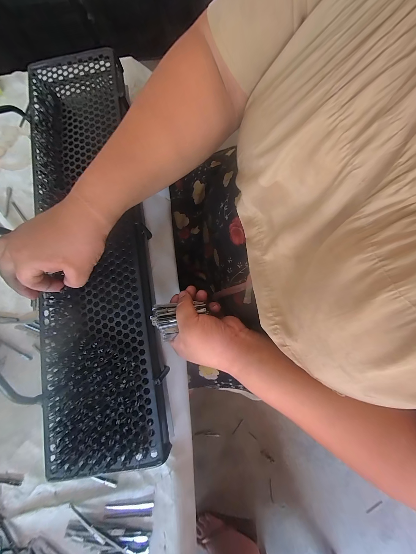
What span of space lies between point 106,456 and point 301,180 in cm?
36.2

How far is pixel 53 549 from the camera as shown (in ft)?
0.93

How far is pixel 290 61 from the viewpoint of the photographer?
0.571ft

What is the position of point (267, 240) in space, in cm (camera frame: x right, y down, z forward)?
(7.0, -4.3, 24.5)

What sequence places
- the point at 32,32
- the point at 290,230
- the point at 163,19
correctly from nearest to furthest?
1. the point at 290,230
2. the point at 32,32
3. the point at 163,19

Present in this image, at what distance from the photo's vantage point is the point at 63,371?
0.25 metres

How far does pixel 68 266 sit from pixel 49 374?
15.8 centimetres

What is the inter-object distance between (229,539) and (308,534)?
0.26m

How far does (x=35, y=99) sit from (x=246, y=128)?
34.5 cm

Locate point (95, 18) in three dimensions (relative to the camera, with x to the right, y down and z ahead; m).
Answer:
(-0.482, -1.109, 0.892)

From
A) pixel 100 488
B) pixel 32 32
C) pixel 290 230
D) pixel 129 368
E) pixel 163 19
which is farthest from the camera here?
pixel 163 19

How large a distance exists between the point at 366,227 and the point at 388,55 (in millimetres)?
98

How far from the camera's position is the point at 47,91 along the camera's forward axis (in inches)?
12.29

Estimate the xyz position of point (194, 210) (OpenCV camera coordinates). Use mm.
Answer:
(-29, -142, 442)

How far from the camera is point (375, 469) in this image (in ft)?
0.64

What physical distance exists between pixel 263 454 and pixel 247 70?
1022mm

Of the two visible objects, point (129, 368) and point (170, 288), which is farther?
point (170, 288)

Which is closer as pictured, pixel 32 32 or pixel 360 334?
pixel 360 334

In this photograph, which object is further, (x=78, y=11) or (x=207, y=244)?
(x=78, y=11)

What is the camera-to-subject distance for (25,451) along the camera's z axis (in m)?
0.31

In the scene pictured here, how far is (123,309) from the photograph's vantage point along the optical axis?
10.90 inches

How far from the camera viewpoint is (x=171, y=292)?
1.215ft

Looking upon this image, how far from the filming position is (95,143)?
0.31m
